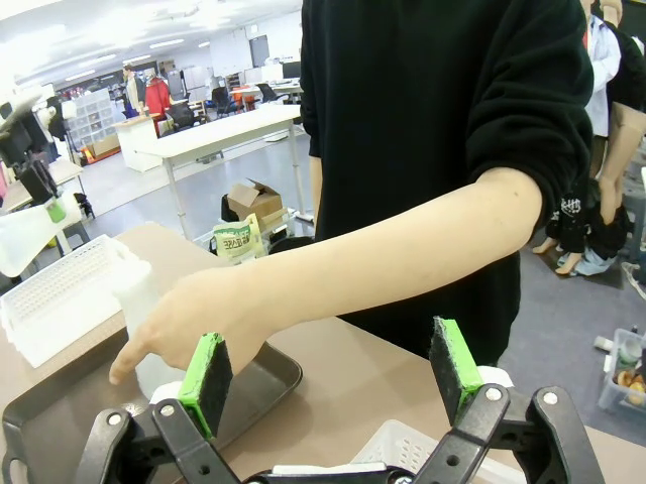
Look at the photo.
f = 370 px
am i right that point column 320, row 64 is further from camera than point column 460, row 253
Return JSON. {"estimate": true}
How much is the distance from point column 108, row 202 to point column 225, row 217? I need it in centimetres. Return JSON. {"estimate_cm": 234.4}
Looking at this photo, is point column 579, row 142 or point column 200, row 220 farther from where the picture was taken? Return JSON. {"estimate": "point column 200, row 220"}
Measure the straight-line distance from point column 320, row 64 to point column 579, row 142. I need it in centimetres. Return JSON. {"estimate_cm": 32.8}
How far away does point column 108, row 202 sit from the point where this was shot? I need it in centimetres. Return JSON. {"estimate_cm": 380.2}
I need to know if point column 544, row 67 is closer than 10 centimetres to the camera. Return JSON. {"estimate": false}
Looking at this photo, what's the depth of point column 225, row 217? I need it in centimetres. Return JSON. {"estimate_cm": 245.6}
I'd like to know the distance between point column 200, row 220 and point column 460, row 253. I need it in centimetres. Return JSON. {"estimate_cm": 301.7}
